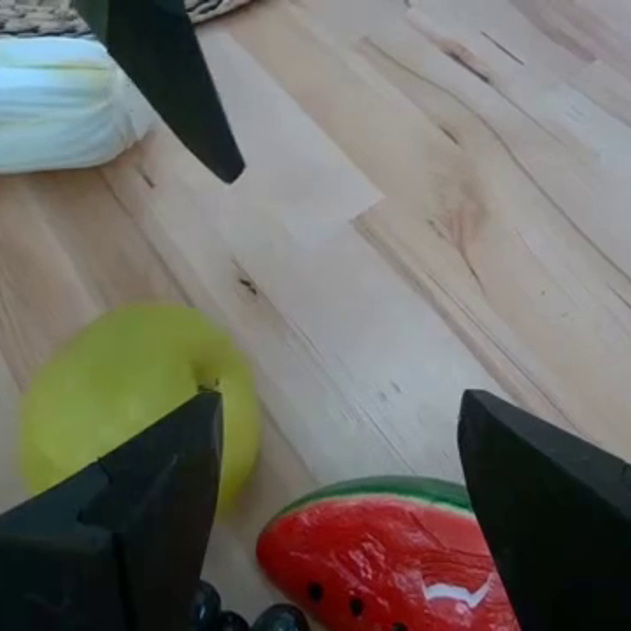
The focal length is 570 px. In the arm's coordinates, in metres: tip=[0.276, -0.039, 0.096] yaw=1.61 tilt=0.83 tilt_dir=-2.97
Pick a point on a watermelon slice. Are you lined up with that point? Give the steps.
Watermelon slice: pixel (372, 551)
Going straight down, the gripper lands at: (361, 484)
Error right in the picture ~ 0.002 m
Error up in the picture ~ -0.019 m
Picture right, in the arm's axes = (cos(yaw), sin(yaw)) = (cos(1.61), sin(1.61)) = (-0.039, 0.999)
Picture up, in the arm's axes = (-sin(yaw), cos(yaw)) = (-0.999, -0.039)
Move = error right * picture right + error up * picture up = 0.002 * (-0.039, 0.999) + (-0.019) * (-0.999, -0.039) = (0.019, 0.003) m
Goal = tip + move = (0.276, -0.039) + (0.019, 0.003) = (0.295, -0.036) m
Length of the move = sqrt(0.019**2 + 0.003**2) = 0.019 m
Lined up (within 0.02 m)? 0.019 < 0.02, so yes
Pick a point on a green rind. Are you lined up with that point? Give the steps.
Green rind: pixel (433, 491)
Going straight down, the gripper lands at: (361, 484)
Error right in the picture ~ 0.022 m
Error up in the picture ~ -0.003 m
Picture right, in the arm's axes = (cos(yaw), sin(yaw)) = (cos(1.61), sin(1.61)) = (-0.039, 0.999)
Picture up, in the arm's axes = (-sin(yaw), cos(yaw)) = (-0.999, -0.039)
Move = error right * picture right + error up * picture up = 0.022 * (-0.039, 0.999) + (-0.003) * (-0.999, -0.039) = (0.002, 0.022) m
Goal = tip + move = (0.276, -0.039) + (0.002, 0.022) = (0.278, -0.017) m
Length of the move = sqrt(0.002**2 + 0.022**2) = 0.022 m
Lined up (within 0.02 m)? 0.022 >= 0.02, so no
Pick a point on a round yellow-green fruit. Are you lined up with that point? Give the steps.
Round yellow-green fruit: pixel (153, 353)
Going straight down, the gripper lands at: (361, 484)
Error right in the picture ~ -0.058 m
Error up in the picture ~ 0.033 m
Picture right, in the arm's axes = (cos(yaw), sin(yaw)) = (cos(1.61), sin(1.61)) = (-0.039, 0.999)
Picture up, in the arm's axes = (-sin(yaw), cos(yaw)) = (-0.999, -0.039)
Move = error right * picture right + error up * picture up = -0.058 * (-0.039, 0.999) + 0.033 * (-0.999, -0.039) = (-0.031, -0.059) m
Goal = tip + move = (0.276, -0.039) + (-0.031, -0.059) = (0.245, -0.098) m
Length of the move = sqrt((-0.031)**2 + (-0.059)**2) = 0.067 m
Lined up (within 0.02 m)? 0.067 >= 0.02, so no
